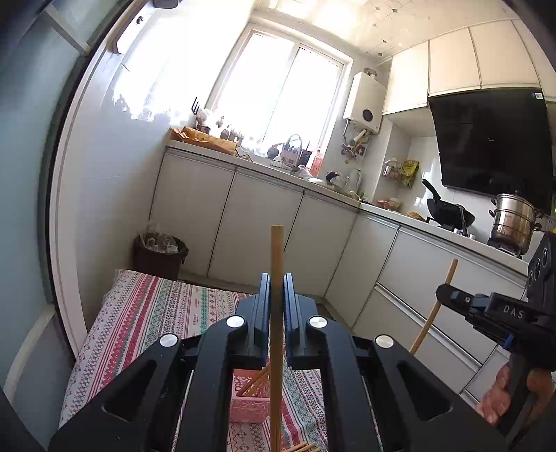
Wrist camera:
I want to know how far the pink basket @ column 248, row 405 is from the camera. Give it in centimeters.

Approx. 24.1 cm

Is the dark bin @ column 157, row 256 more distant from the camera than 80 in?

No

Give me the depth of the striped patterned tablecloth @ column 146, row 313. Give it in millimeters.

Approx. 430 mm

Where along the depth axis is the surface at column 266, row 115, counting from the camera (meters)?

Approx. 1.691 m

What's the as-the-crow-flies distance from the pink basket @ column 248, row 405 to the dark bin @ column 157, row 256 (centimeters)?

Approx. 78.2 cm

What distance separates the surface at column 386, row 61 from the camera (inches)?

Approx. 57.5 in

